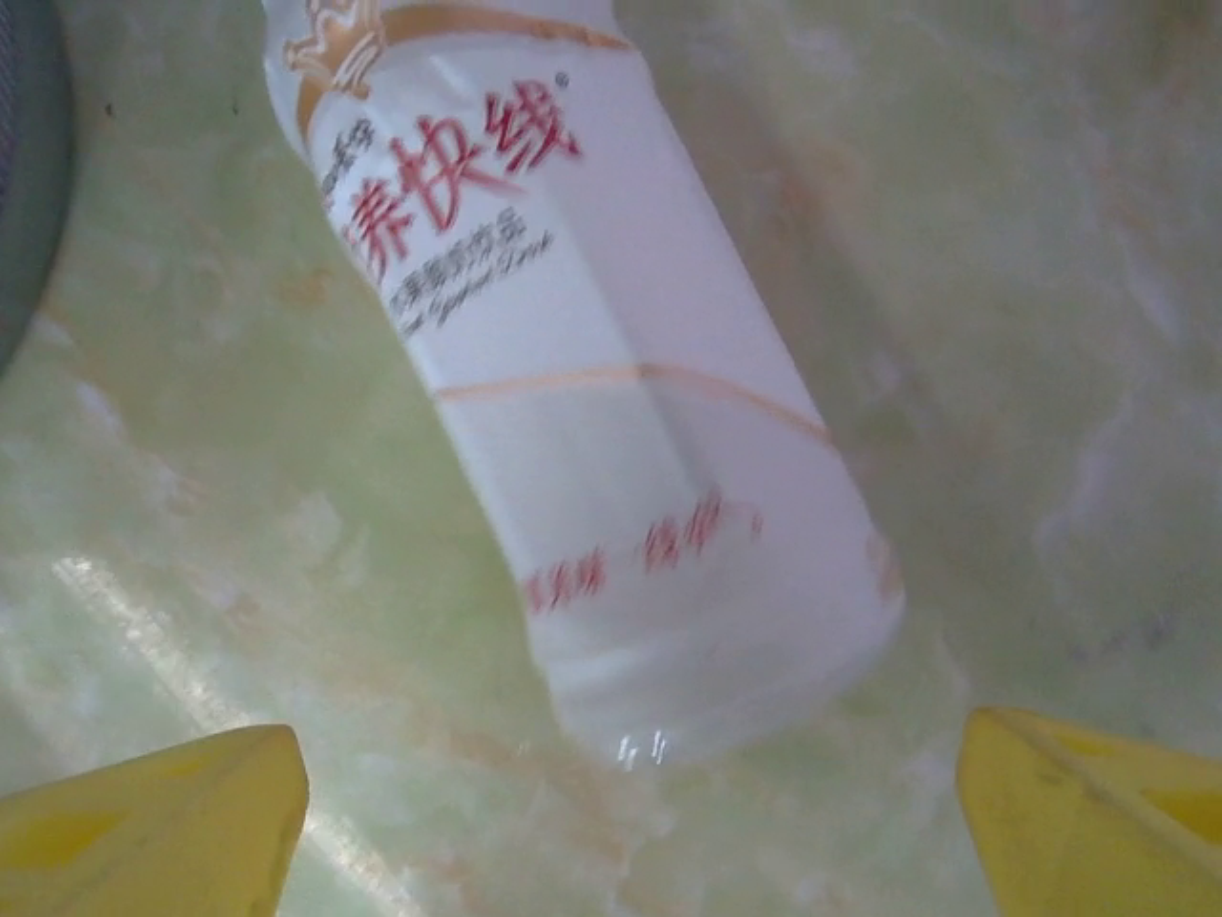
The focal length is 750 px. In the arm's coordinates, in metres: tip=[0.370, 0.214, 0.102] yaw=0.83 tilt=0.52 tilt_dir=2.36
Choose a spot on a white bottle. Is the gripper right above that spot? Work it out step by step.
White bottle: at (697, 558)
Where the gripper would land: (626, 707)
Gap right in the picture ~ 0.012 m
Gap up in the picture ~ 0.023 m
Picture right, in the arm's axes = (cos(yaw), sin(yaw)) = (cos(0.83), sin(0.83)) = (0.675, 0.738)
Picture up, in the arm's axes = (-sin(yaw), cos(yaw)) = (-0.738, 0.675)
Move = gap right * picture right + gap up * picture up = 0.012 * (0.675, 0.738) + 0.023 * (-0.738, 0.675) = (-0.009, 0.024) m
Goal = tip + move = (0.370, 0.214) + (-0.009, 0.024) = (0.361, 0.238) m
Distance to move = sqrt((-0.009)**2 + 0.024**2) = 0.026 m
Lined up (within 0.02 m)? 0.026 >= 0.02, so no
